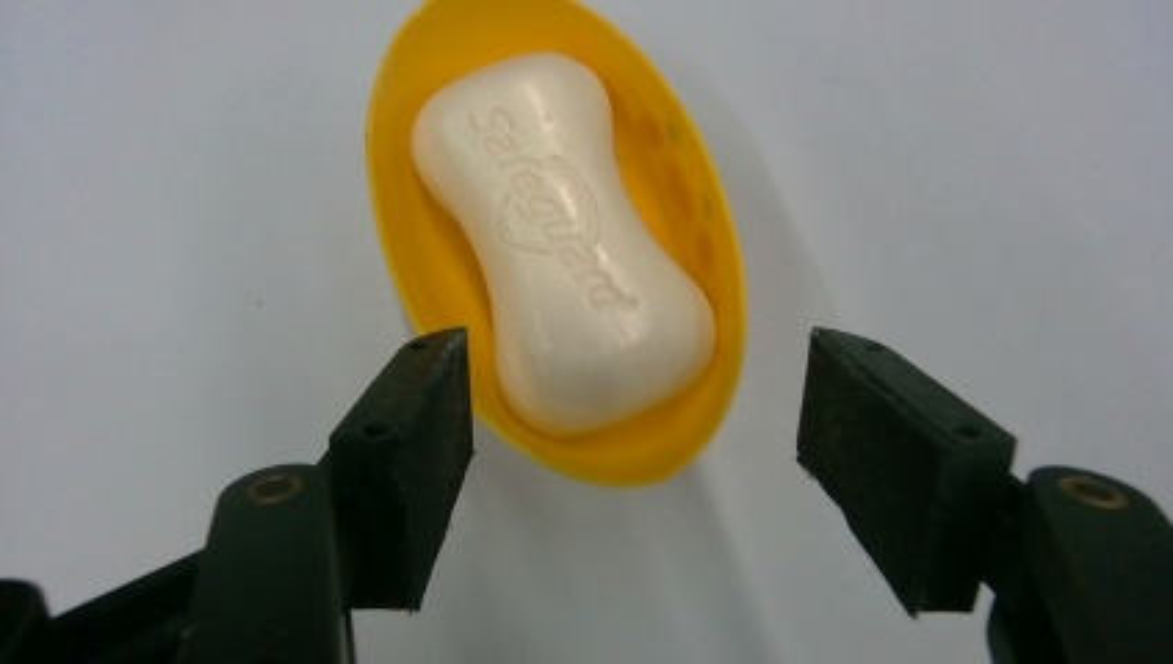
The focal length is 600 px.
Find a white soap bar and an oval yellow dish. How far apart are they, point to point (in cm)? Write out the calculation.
White soap bar: pixel (574, 236), depth ≈ 14.4 cm
Oval yellow dish: pixel (435, 278), depth ≈ 16.0 cm
Gap in the image plane ≈ 3.8 cm
Depth gap = 16.0 − 14.4 = 1.6 cm
Straight-line distance = √(gap in the image plane² + depth gap²) = √(3.8² + 1.6²) = 4.1 cm
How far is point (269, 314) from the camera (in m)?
0.184
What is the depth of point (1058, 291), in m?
0.188
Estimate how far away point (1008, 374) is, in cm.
18.2
